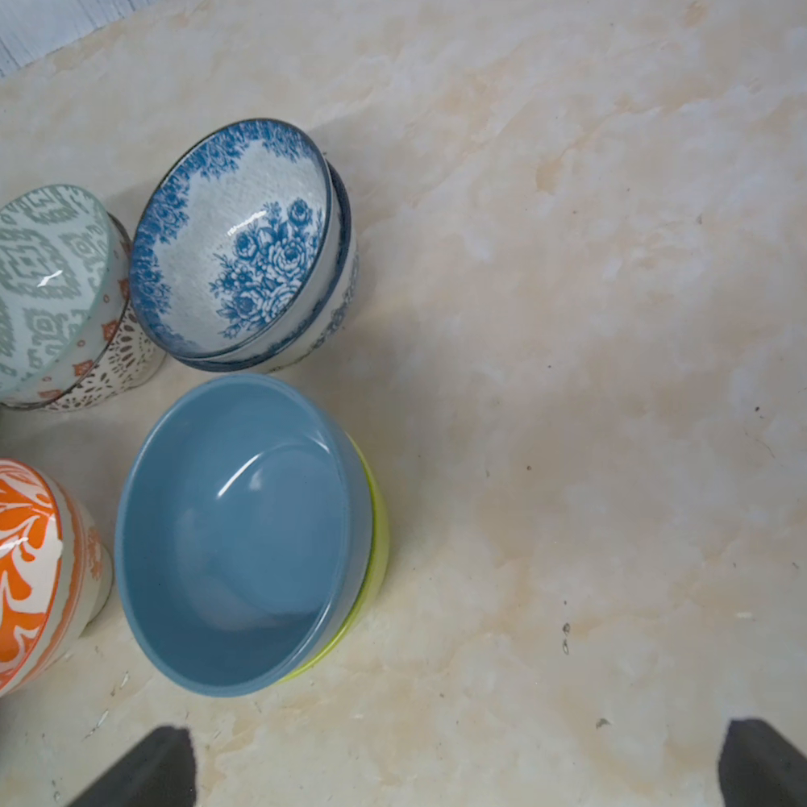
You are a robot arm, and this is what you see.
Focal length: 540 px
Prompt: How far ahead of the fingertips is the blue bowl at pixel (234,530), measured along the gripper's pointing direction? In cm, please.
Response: 14.3

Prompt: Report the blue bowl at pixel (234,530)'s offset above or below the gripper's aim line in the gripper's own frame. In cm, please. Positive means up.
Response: -7.3

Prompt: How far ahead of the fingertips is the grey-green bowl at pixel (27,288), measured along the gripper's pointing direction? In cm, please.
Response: 25.0

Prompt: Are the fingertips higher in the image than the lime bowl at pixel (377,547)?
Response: nope

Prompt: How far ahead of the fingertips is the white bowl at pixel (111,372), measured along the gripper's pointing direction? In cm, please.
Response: 20.6

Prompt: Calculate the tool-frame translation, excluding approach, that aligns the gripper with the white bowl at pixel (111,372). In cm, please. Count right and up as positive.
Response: [-18.4, -2.4]

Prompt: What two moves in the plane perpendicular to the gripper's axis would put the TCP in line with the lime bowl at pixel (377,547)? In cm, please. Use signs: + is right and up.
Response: [-3.1, -6.0]

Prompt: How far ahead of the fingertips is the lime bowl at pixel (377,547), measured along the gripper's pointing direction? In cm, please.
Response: 11.6

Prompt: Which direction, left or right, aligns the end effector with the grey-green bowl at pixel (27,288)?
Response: left

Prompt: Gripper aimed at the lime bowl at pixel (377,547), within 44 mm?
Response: nope

